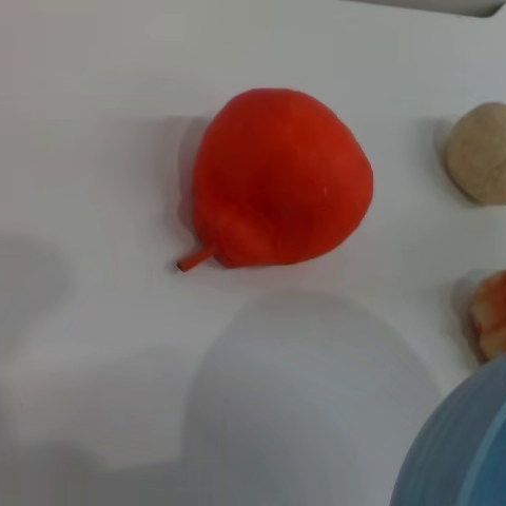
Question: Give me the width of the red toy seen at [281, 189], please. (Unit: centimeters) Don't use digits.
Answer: Eight centimetres.

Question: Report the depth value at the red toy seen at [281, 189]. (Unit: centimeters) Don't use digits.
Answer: Twenty-seven centimetres.

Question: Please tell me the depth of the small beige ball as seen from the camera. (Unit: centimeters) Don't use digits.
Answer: Thirty-seven centimetres.

